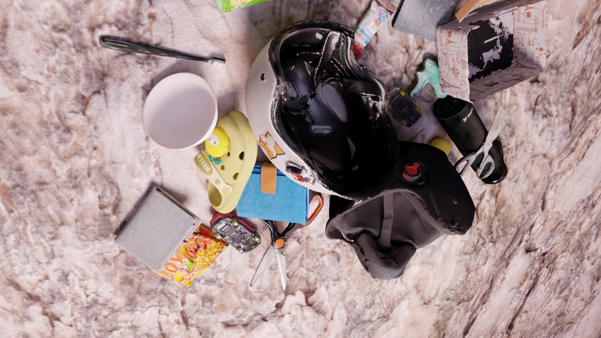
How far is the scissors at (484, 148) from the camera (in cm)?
83.8
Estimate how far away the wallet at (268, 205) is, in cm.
75.8
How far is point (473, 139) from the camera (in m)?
0.847
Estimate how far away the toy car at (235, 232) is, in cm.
82.6
